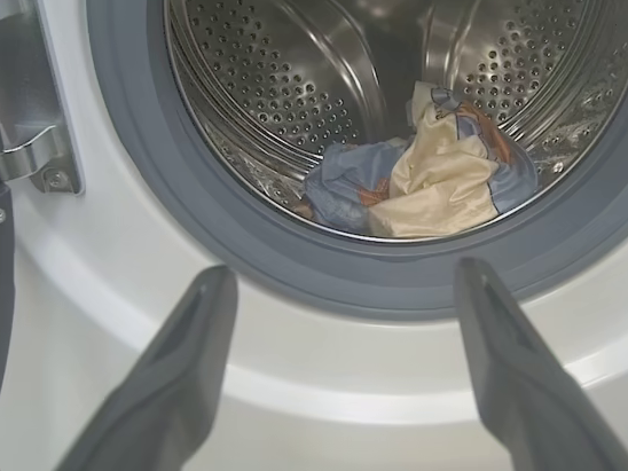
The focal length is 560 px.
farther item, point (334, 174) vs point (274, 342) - Point (334, 174)
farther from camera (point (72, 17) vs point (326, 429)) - Point (326, 429)
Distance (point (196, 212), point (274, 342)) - 10.8 centimeters
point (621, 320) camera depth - 35.8 centimeters
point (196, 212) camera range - 33.6 centimeters
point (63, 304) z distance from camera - 35.5 centimeters
